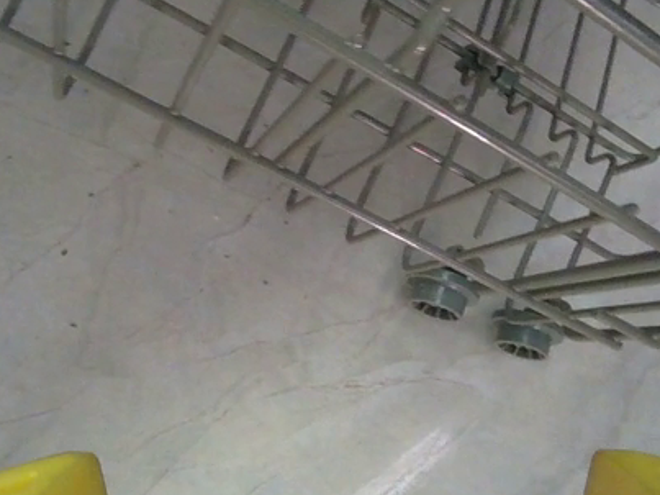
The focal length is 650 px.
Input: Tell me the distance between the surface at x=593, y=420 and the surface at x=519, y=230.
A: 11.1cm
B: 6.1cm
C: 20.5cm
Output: A
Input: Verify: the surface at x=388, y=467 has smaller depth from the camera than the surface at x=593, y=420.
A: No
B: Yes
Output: B
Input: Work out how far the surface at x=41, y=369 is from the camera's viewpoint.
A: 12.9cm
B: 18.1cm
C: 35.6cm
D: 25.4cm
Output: D
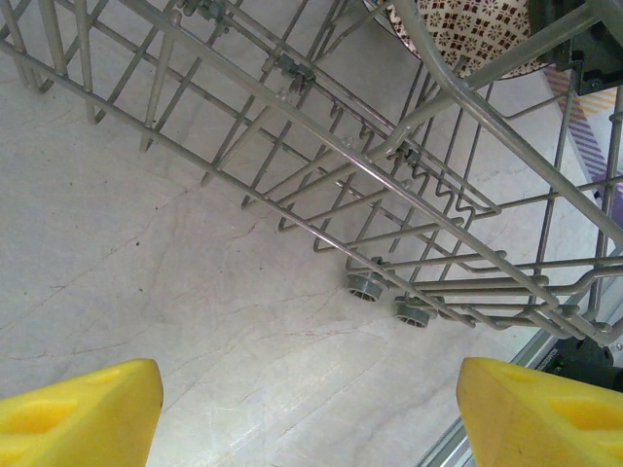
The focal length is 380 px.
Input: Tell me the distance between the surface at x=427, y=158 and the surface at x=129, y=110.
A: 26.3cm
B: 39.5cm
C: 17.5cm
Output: A
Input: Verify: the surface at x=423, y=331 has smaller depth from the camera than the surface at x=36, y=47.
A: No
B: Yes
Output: A
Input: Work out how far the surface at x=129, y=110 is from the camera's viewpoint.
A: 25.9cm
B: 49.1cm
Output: A
